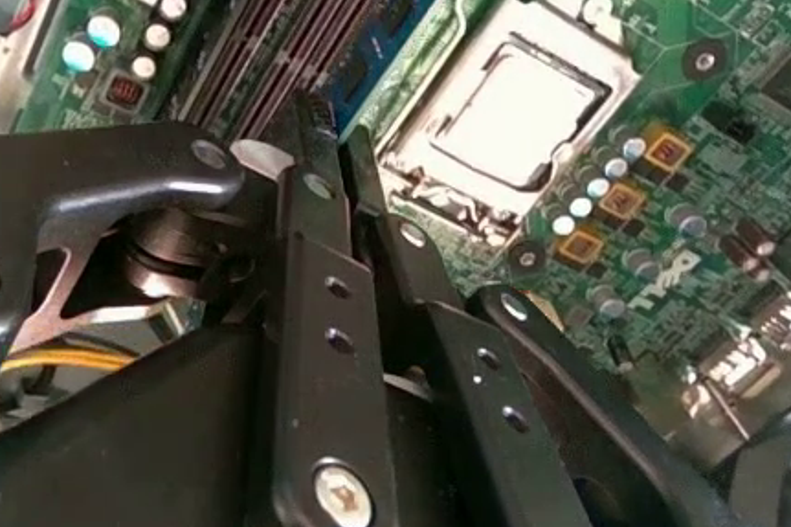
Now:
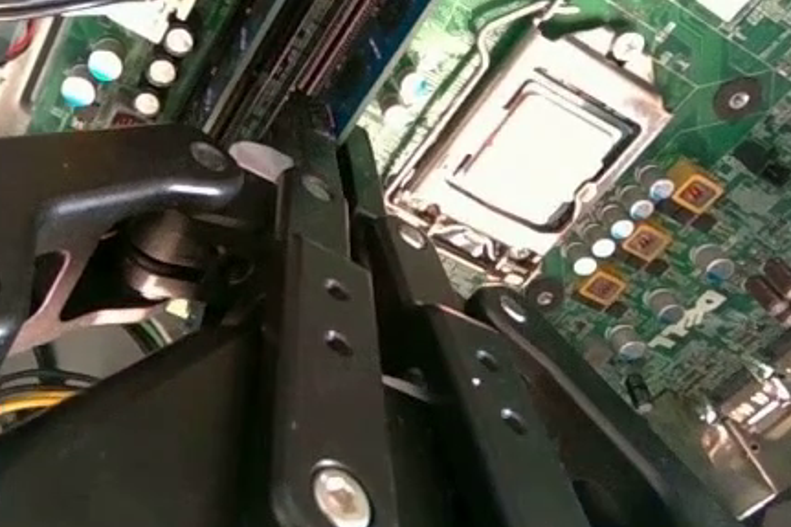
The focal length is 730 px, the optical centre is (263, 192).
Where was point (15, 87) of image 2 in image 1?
[19, 57]
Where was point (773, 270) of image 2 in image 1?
[745, 229]
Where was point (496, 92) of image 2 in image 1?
[474, 55]
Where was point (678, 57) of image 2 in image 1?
[645, 20]
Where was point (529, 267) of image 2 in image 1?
[510, 227]
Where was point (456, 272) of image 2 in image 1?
[441, 235]
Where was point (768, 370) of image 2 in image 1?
[744, 330]
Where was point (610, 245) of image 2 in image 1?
[587, 204]
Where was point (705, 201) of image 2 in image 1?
[676, 159]
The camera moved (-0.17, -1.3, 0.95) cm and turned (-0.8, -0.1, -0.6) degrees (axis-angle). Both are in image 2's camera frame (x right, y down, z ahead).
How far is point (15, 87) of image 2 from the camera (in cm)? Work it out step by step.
Same point in image 1: (19, 57)
Lens distortion: small
Corrected for the turn = (19, 57) rotated by (0.8, 0.1, 0.6) degrees = (21, 44)
Disparity in y = 44 - 87 = -43 px
Pixels from centre = 44 - 192 = -148 px
Depth = (focal length * move down - pixels from centre * move ahead) / disparity = (730 * (-1.3) - (-148) * 0.95) / (-43) = (-949 - (-140.6)) / (-43) = -808.4 / (-43) = 18.8 cm
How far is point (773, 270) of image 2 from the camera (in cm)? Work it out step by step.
Same point in image 1: (745, 229)
Lens distortion: small
Corrected for the turn = (745, 229) rotated by (0.8, 0.1, 0.6) degrees = (746, 224)
Disparity in y = 224 - 270 = -46 px
Pixels from centre = 224 - 192 = 32 px
Depth = (focal length * move down - pixels from centre * move ahead) / disparity = (730 * (-1.3) - 32 * 0.95) / (-46) = (-949 - 30.4) / (-46) = -979.4 / (-46) = 21.3 cm
